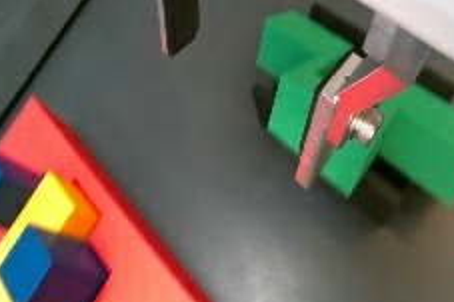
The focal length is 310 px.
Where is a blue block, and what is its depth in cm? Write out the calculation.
Location: (45, 275)
Edge pixels: (3, 263), (99, 291)
Apparent span = sqrt((99 - 3)^2 + (291 - 263)^2) = 100 px
Real span: about 6.3 cm
Depth = focal length * real span / apparent span = 310 * 6.3 / 100 = 19.5 cm
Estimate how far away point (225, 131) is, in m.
0.301
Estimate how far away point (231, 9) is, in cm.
34.0
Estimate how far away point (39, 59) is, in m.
0.389
